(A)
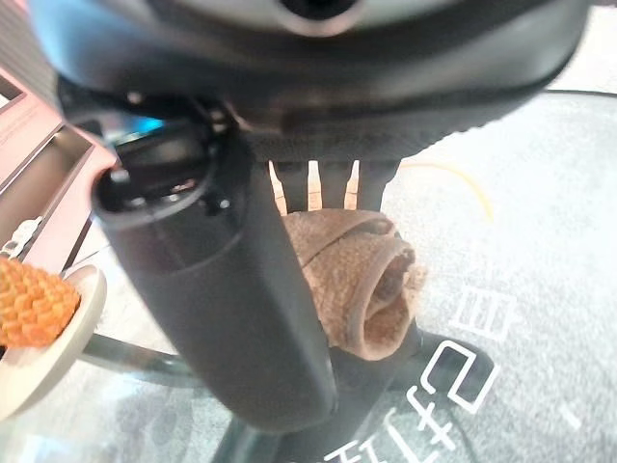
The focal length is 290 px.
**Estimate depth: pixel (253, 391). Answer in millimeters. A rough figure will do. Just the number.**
74

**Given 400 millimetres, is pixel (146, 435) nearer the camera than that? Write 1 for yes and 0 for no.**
0

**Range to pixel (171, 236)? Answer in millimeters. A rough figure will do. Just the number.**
50

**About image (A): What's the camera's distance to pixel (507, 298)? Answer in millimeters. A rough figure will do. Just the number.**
487

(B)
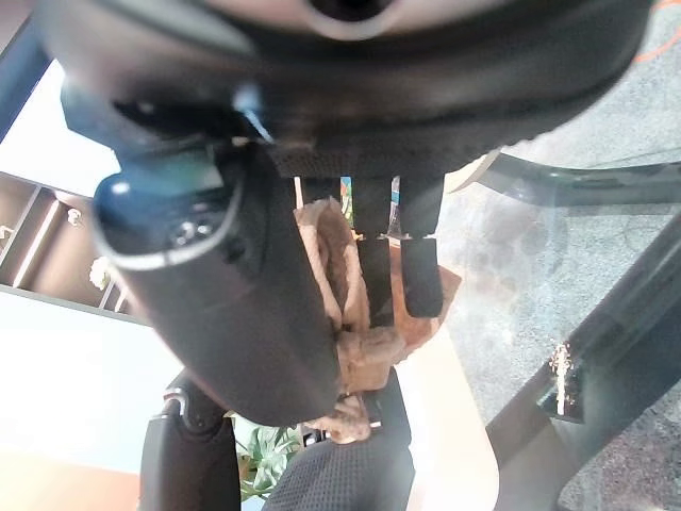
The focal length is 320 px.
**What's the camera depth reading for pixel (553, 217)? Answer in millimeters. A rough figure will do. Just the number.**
672

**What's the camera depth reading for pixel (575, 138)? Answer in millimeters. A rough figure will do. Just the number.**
682

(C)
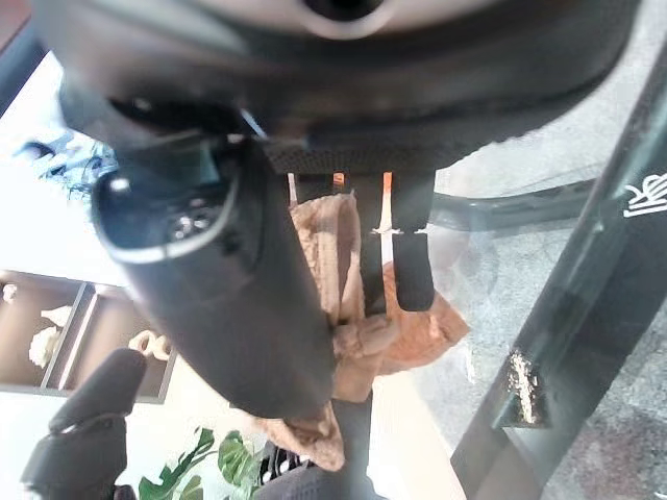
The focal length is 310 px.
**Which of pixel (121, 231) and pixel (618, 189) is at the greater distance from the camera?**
pixel (618, 189)

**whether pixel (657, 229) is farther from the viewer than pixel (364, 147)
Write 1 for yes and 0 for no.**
1

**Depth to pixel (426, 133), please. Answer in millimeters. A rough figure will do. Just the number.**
59

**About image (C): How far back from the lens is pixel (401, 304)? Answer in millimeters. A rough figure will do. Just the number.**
122

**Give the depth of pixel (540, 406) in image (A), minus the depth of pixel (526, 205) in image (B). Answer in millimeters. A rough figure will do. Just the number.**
-349

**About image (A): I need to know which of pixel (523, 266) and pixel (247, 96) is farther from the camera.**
pixel (523, 266)

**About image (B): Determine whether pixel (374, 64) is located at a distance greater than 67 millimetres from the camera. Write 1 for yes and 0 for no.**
0

